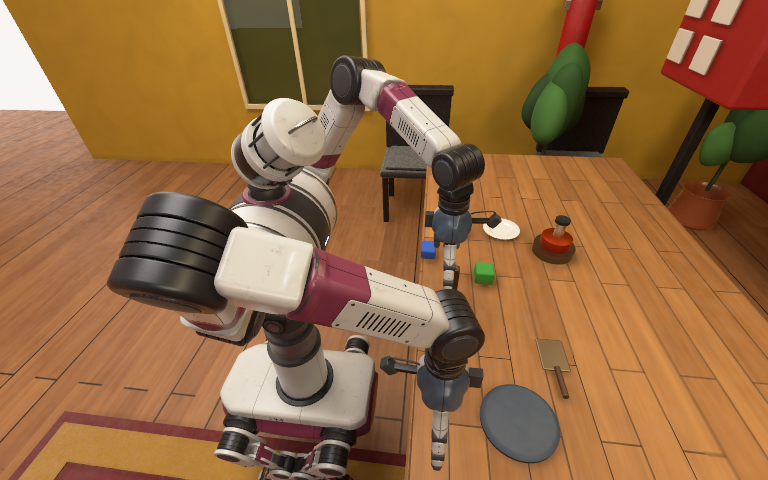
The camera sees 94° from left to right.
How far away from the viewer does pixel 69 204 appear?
3.259 metres

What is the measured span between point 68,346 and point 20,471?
0.697 meters

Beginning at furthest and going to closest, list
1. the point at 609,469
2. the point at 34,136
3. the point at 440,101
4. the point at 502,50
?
1. the point at 34,136
2. the point at 502,50
3. the point at 440,101
4. the point at 609,469

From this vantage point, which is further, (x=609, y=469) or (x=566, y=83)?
(x=566, y=83)

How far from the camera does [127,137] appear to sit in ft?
12.467

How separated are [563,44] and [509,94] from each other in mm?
549

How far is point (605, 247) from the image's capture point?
141.0cm

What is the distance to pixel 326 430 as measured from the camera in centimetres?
114.5

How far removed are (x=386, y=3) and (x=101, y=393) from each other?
3.135 m

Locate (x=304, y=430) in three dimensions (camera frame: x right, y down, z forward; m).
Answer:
(-0.261, 0.626, 1.174)

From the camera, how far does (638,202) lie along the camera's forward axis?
1.656 meters

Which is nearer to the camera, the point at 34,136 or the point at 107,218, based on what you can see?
the point at 107,218

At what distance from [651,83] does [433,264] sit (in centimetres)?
282.7

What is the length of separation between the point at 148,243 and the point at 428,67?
3132 millimetres

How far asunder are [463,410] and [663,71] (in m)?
1.940

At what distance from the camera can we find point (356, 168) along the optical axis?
144.97 inches

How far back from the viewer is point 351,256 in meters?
2.597

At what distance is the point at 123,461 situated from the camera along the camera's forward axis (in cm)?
152.5

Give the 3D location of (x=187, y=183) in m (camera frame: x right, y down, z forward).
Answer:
(-1.935, -0.556, 3.517)

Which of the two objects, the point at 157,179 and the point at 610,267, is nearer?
the point at 610,267

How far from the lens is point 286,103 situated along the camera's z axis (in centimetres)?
59.7

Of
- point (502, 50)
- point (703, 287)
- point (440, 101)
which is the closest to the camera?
point (703, 287)

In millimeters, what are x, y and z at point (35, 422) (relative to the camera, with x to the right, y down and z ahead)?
(-1662, 870, 1703)
